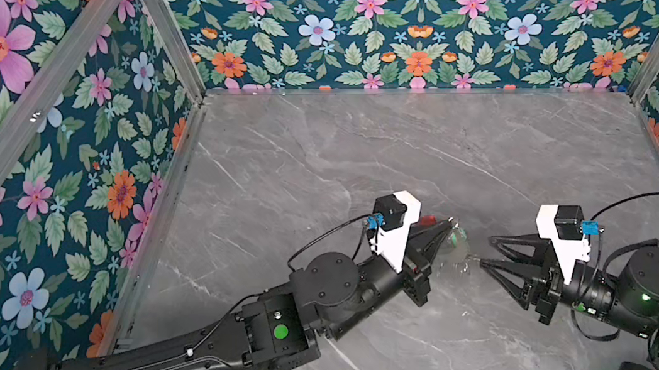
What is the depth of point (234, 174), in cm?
107.1
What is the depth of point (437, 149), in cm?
111.1
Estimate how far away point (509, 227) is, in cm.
98.9
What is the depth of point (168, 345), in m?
0.48
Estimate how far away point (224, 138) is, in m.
1.14
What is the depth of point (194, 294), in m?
0.90
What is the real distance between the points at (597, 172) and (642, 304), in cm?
63.6
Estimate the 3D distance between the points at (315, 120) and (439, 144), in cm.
32.2
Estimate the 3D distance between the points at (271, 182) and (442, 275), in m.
0.43
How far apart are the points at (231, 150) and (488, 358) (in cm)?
72.7
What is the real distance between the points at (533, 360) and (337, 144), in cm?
62.4
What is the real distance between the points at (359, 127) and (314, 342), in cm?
69.4
